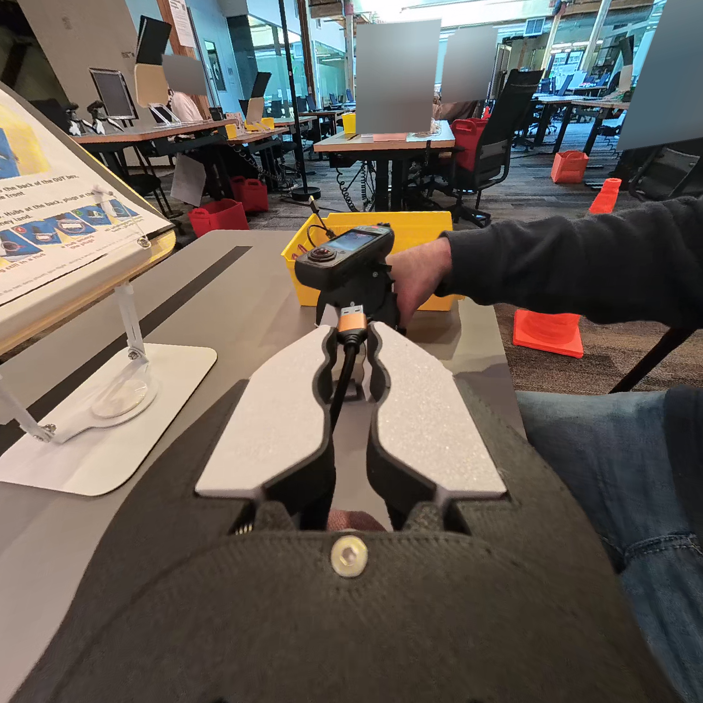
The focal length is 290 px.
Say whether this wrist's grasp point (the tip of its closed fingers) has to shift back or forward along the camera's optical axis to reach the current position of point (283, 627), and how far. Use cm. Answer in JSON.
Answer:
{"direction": "back", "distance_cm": 10.1}

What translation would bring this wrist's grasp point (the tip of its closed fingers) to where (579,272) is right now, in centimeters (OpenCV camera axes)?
(24.7, -7.5, 17.7)

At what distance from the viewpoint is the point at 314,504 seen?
276mm

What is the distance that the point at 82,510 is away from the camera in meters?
0.285

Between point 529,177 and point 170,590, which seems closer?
point 170,590

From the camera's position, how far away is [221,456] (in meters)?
0.070

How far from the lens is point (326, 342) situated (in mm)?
113

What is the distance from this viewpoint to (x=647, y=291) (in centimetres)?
31.9

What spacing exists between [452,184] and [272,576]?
107.30 inches

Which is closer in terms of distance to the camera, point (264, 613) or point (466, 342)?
point (264, 613)

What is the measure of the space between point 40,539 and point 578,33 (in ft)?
27.308

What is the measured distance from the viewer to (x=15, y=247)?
0.260 metres

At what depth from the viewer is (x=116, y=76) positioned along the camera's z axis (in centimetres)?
243.7

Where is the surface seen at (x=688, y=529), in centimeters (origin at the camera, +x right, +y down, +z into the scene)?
(30.8, 16.3, 26.9)

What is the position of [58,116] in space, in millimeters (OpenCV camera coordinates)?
(-1904, -1526, 1913)

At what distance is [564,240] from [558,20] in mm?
7817

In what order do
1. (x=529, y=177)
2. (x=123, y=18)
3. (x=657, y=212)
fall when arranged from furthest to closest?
(x=123, y=18) > (x=529, y=177) > (x=657, y=212)

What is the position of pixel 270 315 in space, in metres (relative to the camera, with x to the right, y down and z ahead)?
(-0.145, -0.064, 0.525)

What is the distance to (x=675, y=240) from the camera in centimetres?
29.8

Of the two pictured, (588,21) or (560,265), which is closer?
(560,265)

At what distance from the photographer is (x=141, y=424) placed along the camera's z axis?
356 mm

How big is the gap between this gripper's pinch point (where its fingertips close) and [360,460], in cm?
20.8

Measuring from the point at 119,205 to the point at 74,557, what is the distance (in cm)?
36.5

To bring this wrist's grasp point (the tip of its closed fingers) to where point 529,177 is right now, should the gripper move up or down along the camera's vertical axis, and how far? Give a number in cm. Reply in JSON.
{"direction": "up", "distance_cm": 232.5}

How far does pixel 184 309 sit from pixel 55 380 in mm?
210

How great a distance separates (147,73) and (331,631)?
302.2cm

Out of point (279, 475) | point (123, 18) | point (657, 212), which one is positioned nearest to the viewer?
point (279, 475)
